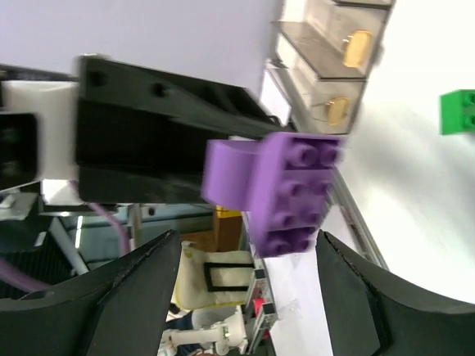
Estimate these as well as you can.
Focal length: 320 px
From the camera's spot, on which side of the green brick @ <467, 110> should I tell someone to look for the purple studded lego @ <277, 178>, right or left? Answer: left
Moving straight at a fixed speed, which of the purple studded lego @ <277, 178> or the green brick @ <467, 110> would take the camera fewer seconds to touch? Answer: the purple studded lego
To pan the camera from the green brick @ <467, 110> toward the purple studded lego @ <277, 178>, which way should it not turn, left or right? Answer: right
